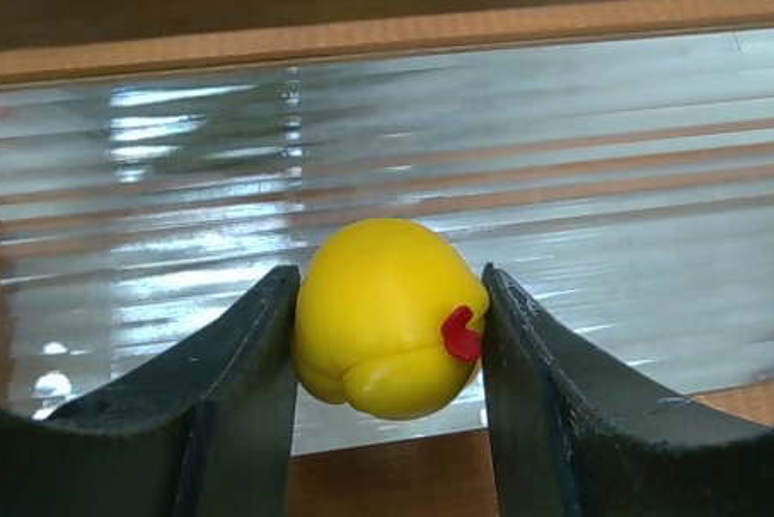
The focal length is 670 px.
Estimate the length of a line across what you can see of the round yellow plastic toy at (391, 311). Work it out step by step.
Real size ≈ 3.8 cm
Edges: (376, 416), (405, 219)
Size in the image = √((405 - 376)² + (416 - 219)²) = 199 px
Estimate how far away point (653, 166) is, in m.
0.304
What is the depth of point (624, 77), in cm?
30.3
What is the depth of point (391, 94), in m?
0.293
